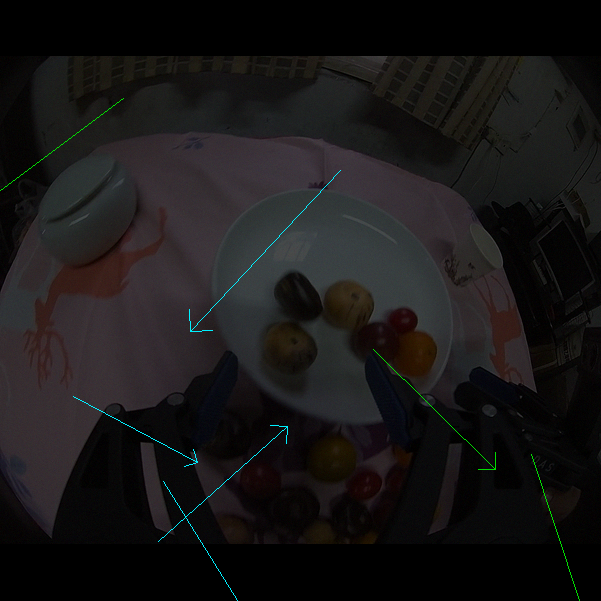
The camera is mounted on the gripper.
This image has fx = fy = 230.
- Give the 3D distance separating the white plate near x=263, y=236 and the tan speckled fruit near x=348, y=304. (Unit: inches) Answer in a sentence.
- Going straight from the white plate near x=263, y=236 to the tan speckled fruit near x=348, y=304 covers 4.4 in.
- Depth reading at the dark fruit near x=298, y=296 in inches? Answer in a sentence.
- The dark fruit near x=298, y=296 appears at a camera distance of 6.7 in.
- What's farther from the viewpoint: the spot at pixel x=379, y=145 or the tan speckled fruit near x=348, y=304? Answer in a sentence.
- From the camera's viewpoint, the farther of the spot at pixel x=379, y=145 and the tan speckled fruit near x=348, y=304 is the spot at pixel x=379, y=145.
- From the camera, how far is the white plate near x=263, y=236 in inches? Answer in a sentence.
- The distance between the camera and the white plate near x=263, y=236 comes out to 9.1 in.
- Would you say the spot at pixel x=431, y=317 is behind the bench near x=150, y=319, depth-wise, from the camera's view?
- yes
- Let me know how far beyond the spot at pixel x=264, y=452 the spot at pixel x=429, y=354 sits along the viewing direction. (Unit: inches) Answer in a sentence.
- The depth offset of the spot at pixel x=429, y=354 relative to the spot at pixel x=264, y=452 is 1.2 in.
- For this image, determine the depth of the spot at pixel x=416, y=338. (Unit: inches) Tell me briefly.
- The spot at pixel x=416, y=338 sits 7.4 in from the camera.
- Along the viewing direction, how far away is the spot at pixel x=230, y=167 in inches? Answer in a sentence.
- In camera coordinates, the spot at pixel x=230, y=167 has a depth of 10.9 in.
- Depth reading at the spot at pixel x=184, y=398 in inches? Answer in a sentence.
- In this image, the depth of the spot at pixel x=184, y=398 is roughly 2.8 in.
